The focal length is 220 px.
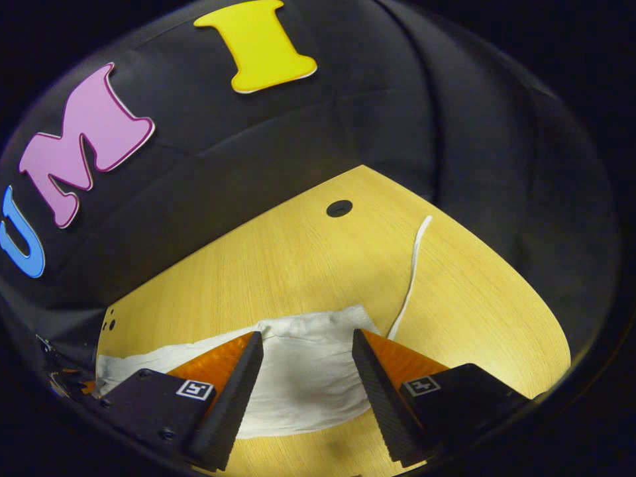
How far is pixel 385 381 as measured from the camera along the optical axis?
0.238 feet

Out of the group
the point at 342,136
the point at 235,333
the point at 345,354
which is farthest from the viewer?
the point at 342,136

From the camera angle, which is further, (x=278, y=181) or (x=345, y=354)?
(x=278, y=181)

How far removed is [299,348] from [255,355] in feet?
0.408

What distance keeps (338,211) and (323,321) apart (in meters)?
0.241

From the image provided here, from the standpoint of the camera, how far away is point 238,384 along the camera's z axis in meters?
0.071

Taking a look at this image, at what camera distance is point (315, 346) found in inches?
8.48

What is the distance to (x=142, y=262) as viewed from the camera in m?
0.429

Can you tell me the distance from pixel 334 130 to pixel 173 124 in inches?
12.93

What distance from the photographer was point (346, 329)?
22.1cm

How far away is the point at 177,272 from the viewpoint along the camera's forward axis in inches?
18.46

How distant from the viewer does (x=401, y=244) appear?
29.3 centimetres

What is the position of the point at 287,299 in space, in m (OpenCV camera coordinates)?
(-0.043, 0.098, 0.290)

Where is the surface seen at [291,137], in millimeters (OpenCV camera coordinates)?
(-51, -235, 386)

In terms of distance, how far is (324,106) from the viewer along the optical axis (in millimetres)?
355

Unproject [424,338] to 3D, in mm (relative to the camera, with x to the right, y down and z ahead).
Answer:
(115, 118, 181)

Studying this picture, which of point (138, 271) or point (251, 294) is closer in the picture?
point (251, 294)

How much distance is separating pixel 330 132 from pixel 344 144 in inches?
2.00

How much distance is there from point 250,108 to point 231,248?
338mm

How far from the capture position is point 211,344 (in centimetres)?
26.3

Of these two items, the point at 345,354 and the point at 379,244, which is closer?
the point at 345,354

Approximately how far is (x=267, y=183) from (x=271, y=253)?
183 millimetres

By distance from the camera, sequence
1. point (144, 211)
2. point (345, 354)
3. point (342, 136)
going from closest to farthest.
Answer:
point (345, 354), point (144, 211), point (342, 136)
